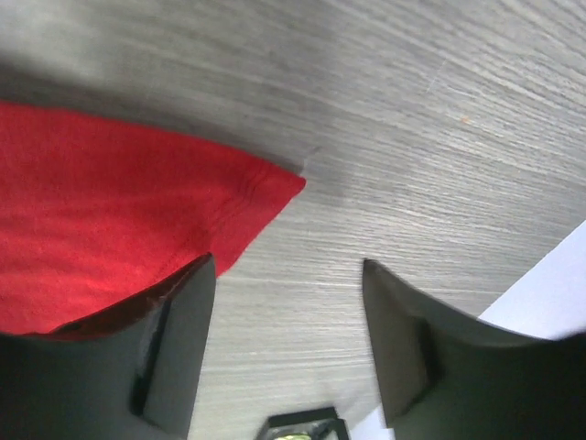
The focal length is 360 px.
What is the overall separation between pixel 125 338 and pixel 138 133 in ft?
0.235

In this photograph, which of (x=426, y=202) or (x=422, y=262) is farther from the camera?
(x=422, y=262)

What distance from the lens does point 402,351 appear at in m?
0.093

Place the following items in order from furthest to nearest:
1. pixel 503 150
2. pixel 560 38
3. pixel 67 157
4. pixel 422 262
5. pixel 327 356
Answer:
pixel 327 356
pixel 422 262
pixel 503 150
pixel 560 38
pixel 67 157

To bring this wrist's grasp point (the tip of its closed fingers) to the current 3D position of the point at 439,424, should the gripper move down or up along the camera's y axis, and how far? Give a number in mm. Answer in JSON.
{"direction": "down", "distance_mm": 26}

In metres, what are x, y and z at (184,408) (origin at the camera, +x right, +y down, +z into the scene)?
(-0.033, 0.057, 0.108)

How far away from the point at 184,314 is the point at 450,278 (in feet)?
0.618

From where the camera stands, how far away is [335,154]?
145 mm

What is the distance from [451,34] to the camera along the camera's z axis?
4.91 inches

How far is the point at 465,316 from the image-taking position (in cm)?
8.5

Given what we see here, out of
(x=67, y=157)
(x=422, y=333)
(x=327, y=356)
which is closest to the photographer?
(x=422, y=333)

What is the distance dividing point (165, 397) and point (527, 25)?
17.1cm

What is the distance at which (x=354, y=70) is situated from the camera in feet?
0.407

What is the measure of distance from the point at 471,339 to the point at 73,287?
15.3cm

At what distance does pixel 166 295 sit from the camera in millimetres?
97

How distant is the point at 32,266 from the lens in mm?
138

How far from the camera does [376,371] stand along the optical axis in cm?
12.1

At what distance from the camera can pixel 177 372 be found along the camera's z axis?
10.0cm

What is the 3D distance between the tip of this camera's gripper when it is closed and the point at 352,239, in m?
0.047

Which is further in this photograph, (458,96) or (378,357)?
(458,96)

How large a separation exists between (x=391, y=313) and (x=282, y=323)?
0.412 feet

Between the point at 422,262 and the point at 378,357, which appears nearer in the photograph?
the point at 378,357

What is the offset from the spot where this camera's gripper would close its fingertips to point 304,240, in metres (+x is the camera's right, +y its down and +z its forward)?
(0.008, -0.008, 0.025)

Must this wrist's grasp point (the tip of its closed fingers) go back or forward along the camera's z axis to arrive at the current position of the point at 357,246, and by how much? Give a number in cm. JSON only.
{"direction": "forward", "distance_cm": 3.8}

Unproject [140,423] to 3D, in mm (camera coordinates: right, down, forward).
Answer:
(-35, 46, 81)

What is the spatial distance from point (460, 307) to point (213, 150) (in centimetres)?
22.9

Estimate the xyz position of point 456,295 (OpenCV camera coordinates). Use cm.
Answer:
(11.6, 5.4, 25.5)
